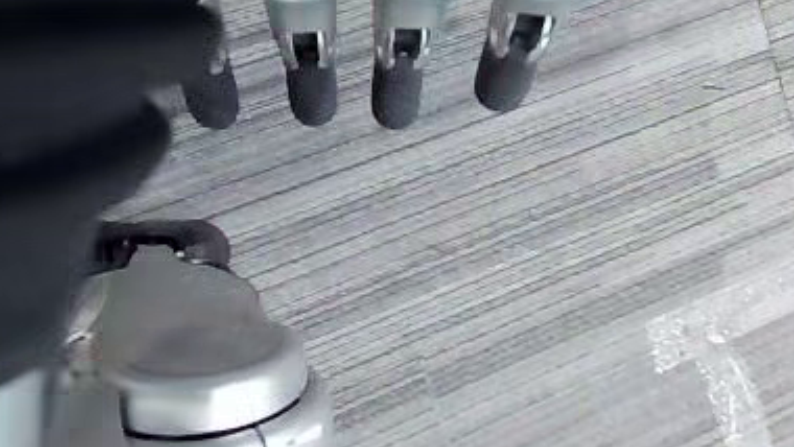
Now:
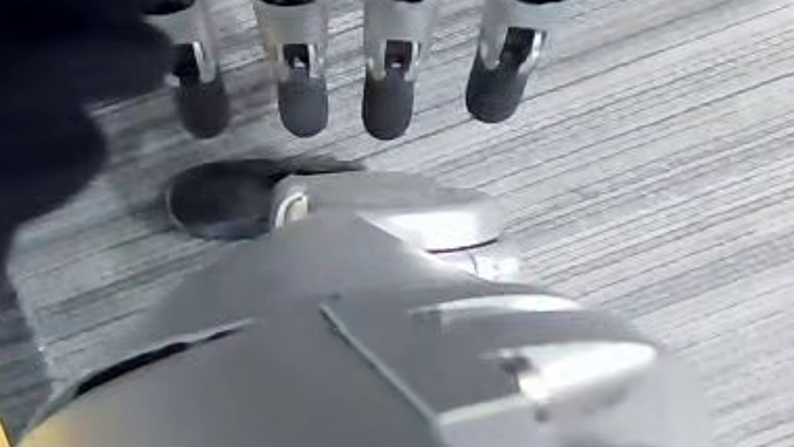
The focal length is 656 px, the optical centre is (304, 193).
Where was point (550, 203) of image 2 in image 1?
[410, 261]
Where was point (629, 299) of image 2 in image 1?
[488, 354]
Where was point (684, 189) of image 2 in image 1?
[536, 244]
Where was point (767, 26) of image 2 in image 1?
[609, 87]
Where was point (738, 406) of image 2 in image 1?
out of view
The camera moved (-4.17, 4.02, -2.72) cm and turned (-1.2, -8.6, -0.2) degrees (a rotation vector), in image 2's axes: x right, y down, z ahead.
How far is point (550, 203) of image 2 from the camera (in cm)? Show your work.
In image 1: (410, 261)
Lens distortion: small
Corrected for the turn = (410, 261) rotated by (1.2, 8.6, 0.2) degrees = (514, 250)
Parallax in y = 250 - 203 = 47 px
Pixels from centre = 250 - 193 = 57 px
Depth = (focal length * move down - pixels from centre * move ahead) / parallax = (656 * 4.02 - 57 * (-2.72)) / 47 = (2637.12 - (-155.04)) / 47 = 2792.16 / 47 = 59.4 cm
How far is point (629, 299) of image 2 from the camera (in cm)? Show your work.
In image 1: (488, 354)
Lens distortion: small
Corrected for the turn = (488, 354) rotated by (1.2, 8.6, 0.2) degrees = (598, 349)
Parallax in y = 349 - 299 = 50 px
Pixels from centre = 349 - 193 = 156 px
Depth = (focal length * move down - pixels from centre * move ahead) / parallax = (656 * 4.02 - 156 * (-2.72)) / 50 = (2637.12 - (-424.32)) / 50 = 3061.44 / 50 = 61.2 cm
